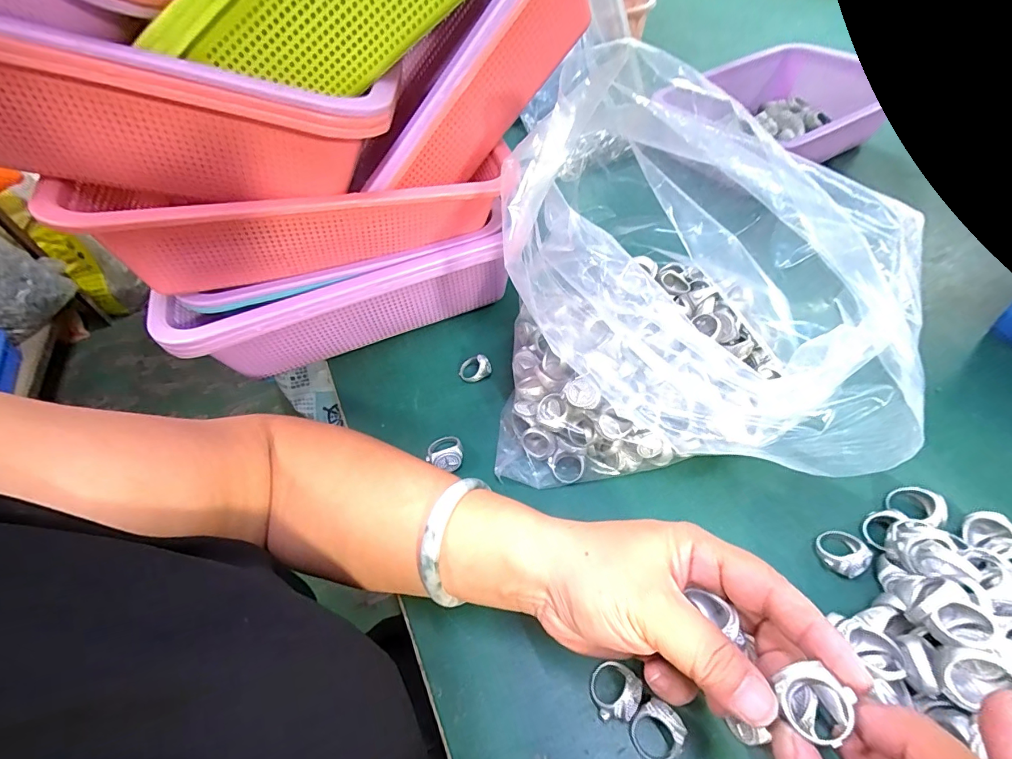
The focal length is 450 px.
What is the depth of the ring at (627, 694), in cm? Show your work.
Opposite edges: (616, 661), (616, 719)
True size ≈ 3.0 cm
Size in the image = 719 - 661 = 58 px
Depth = focal length × true size / size in the image = 450 × 3.0 / 58 = 23.3 cm
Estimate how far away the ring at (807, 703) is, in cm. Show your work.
Opposite edges: (775, 674), (849, 736)
True size ≈ 3.5 cm
Size in the image = √((849 - 775)² + (736 - 674)²) = 97 px
Depth = focal length × true size / size in the image = 450 × 3.5 / 97 = 16.2 cm
